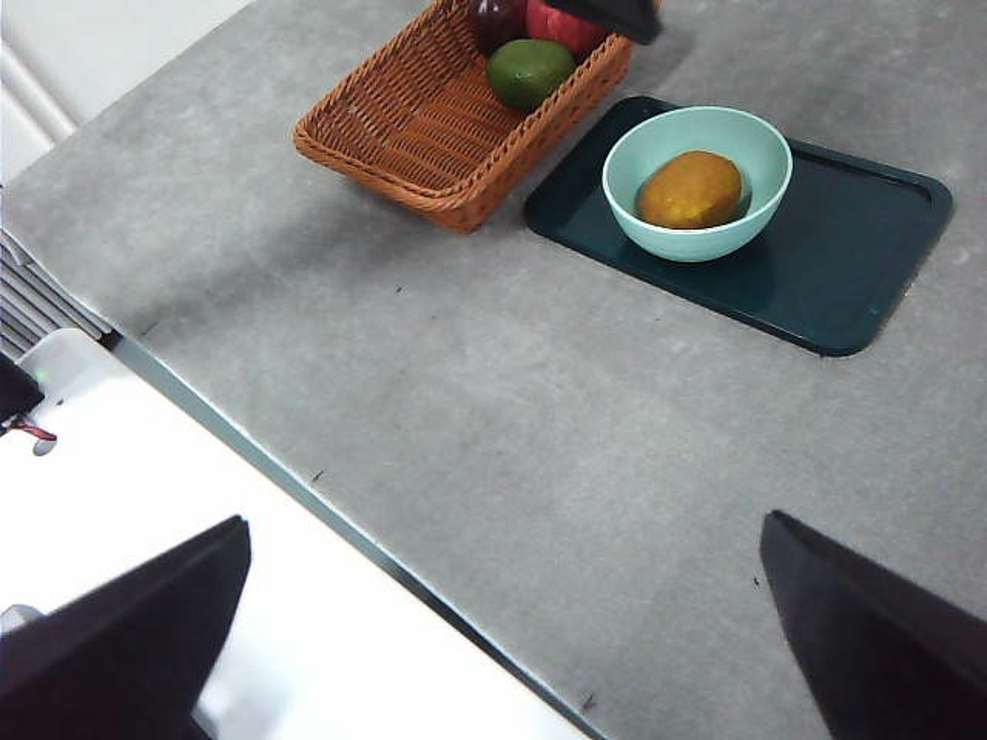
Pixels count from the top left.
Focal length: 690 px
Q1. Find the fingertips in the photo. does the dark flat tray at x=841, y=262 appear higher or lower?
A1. higher

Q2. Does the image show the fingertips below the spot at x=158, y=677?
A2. no

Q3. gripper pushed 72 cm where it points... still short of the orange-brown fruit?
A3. no

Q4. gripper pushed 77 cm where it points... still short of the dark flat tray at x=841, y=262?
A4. no

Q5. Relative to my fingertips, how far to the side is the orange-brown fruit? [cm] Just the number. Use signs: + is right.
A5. 12.1

